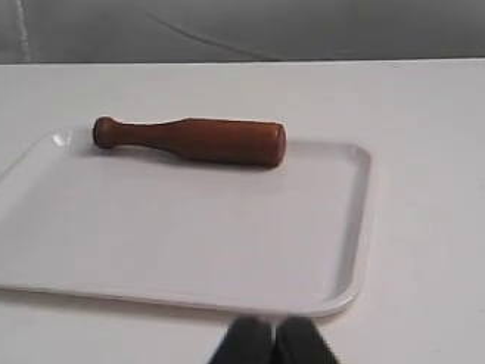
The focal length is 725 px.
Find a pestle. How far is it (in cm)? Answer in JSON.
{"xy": [192, 142], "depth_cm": 54.6}
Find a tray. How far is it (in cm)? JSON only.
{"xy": [147, 242], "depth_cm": 46.8}
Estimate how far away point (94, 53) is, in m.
0.841
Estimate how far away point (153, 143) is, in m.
0.560
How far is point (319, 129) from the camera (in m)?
0.593
